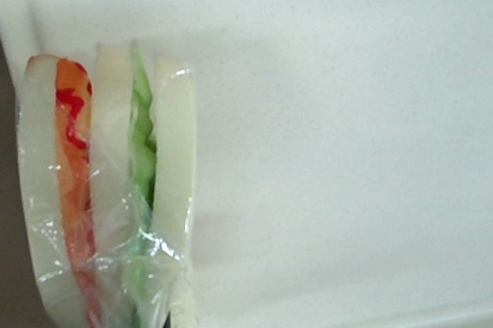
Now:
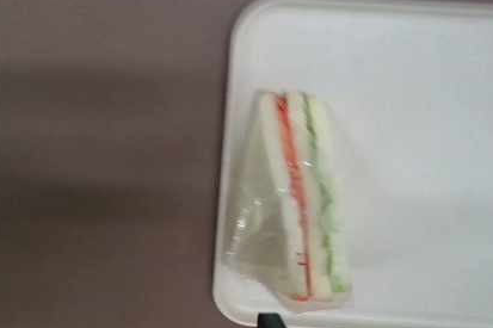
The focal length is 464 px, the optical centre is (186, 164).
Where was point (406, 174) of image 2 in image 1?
[358, 118]
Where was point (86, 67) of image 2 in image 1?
out of view
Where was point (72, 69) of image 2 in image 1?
out of view
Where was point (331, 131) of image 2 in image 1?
[218, 73]
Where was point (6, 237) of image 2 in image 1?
out of view
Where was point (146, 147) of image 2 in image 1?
out of view
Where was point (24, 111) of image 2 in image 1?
out of view
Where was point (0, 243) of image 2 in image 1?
out of view
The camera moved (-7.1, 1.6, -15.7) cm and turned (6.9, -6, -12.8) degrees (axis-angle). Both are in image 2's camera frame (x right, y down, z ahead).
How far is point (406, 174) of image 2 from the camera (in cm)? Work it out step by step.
Match in image 1: (358, 118)
Lens distortion: small
Corrected for the turn = (358, 118) rotated by (-6.9, 6, 12.8) degrees = (415, 219)
Parallax in y = 219 − 174 = 45 px
Pixels from centre = 219 − 164 = 55 px
Depth = (focal length × move down − pixels from centre × move ahead) / parallax = (464 × 1.6 − 55 × (-15.7)) / 45 = (742.4 − (-863.5)) / 45 = 1605.9 / 45 = 35.7 cm
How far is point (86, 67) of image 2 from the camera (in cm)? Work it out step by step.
Match in image 1: out of view, so can't triangulate
Depth ≈ 35.1 cm
